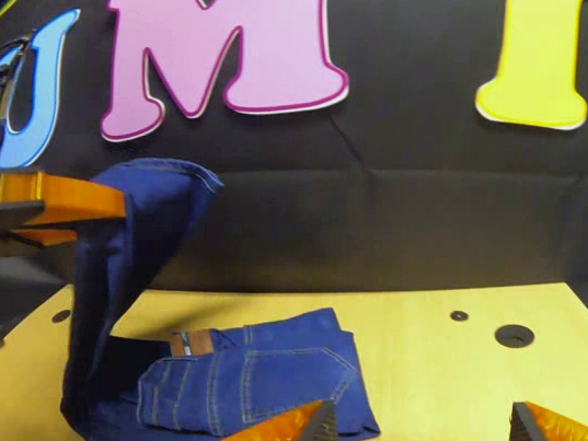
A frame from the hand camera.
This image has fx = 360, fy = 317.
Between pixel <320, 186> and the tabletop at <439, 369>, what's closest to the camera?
It looks like the tabletop at <439, 369> is nearer.
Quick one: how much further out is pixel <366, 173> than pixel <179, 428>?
By about 132 mm.
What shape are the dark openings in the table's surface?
Round
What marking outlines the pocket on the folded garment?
Lines of lighter stitching run along the edges of the pocket.
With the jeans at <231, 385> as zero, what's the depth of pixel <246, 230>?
Pixel <246, 230> is farther by 169 mm.
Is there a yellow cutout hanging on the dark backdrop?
Yes, there is
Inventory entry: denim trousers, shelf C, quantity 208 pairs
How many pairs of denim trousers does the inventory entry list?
The entry lists 208 pairs of denim trousers.
